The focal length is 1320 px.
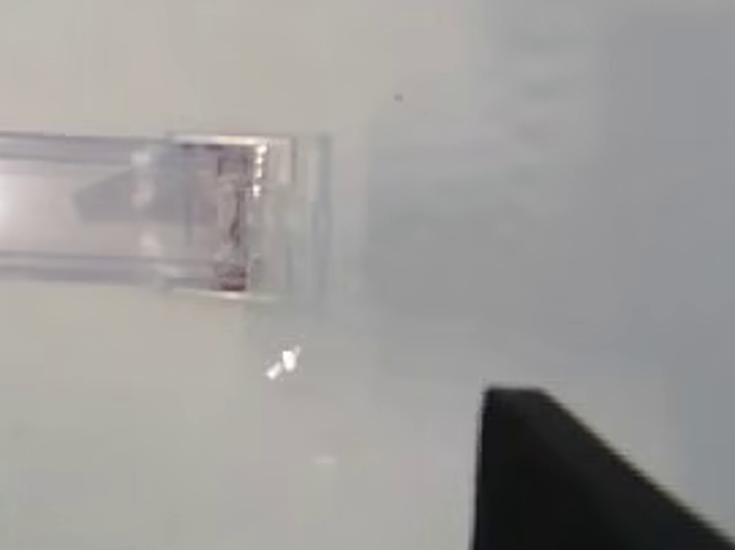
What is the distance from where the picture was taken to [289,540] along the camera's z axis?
1.047 feet

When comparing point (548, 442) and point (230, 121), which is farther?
point (230, 121)

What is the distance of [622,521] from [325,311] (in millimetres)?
218

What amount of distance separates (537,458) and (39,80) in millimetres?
223

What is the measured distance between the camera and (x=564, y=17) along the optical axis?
0.31 metres

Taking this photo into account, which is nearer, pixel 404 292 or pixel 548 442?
pixel 548 442

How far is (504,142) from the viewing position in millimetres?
309

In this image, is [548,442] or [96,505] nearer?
[548,442]

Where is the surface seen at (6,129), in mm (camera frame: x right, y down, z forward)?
(-84, -34, 302)

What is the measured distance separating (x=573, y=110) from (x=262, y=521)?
0.12 metres

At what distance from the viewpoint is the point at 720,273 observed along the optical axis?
1.037 ft

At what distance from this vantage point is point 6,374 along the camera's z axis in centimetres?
31.0

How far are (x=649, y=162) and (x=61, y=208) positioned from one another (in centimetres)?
13.6

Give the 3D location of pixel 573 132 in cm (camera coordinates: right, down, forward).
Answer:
(4.7, -3.3, 31.0)

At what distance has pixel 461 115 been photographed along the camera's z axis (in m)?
0.31

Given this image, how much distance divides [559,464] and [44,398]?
0.23m

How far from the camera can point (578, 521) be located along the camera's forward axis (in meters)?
0.10

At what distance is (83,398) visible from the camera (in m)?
0.31

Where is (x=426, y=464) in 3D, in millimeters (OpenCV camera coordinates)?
(13, 44, 318)

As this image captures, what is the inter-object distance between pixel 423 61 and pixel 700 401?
4.00 inches

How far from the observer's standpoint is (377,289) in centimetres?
31.2
